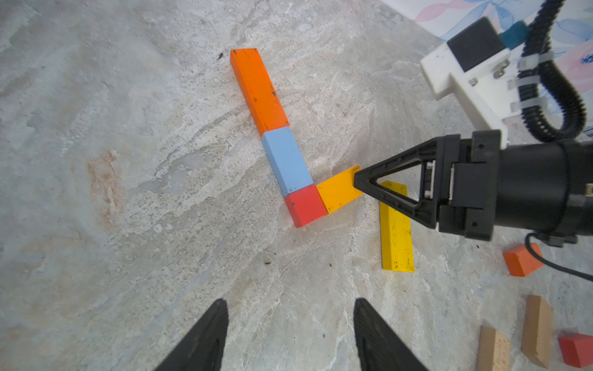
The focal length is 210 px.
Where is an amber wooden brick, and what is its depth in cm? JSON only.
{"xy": [337, 189], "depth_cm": 20.8}
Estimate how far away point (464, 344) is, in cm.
23.0
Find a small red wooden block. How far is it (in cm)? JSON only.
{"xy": [305, 204], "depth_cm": 19.1}
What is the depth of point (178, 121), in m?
0.19
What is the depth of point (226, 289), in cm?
16.5
